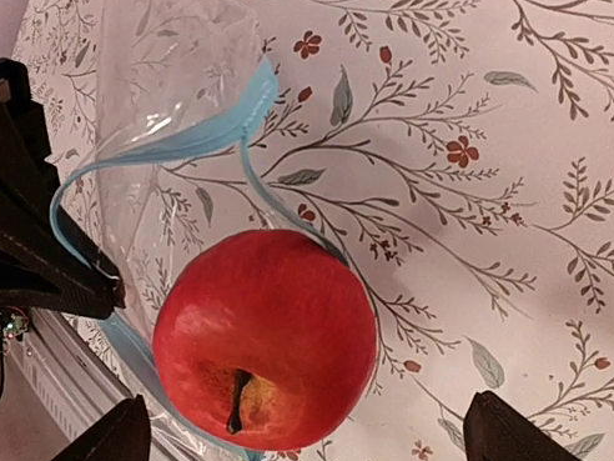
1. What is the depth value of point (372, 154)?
Close to 20.0 centimetres.
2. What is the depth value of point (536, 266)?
Close to 16.0 centimetres.
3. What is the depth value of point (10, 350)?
Close to 46.6 centimetres.
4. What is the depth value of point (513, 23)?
Close to 16.1 centimetres.
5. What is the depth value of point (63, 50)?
Close to 39.1 centimetres.
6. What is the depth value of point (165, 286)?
Close to 28.0 centimetres.
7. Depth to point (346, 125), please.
It's roughly 20.7 centimetres from the lens.
